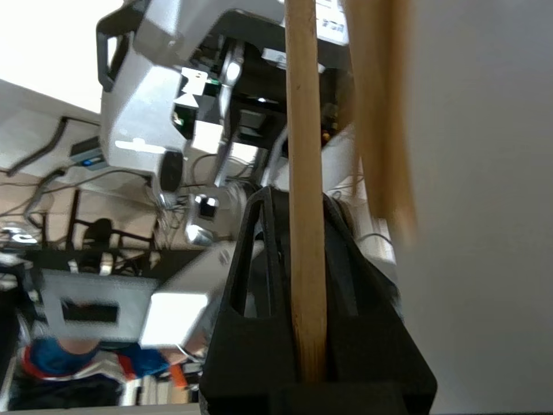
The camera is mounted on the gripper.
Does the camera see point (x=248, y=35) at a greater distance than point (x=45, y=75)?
no
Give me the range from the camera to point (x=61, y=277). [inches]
12.5 inches
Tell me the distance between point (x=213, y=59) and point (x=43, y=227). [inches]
61.8 inches
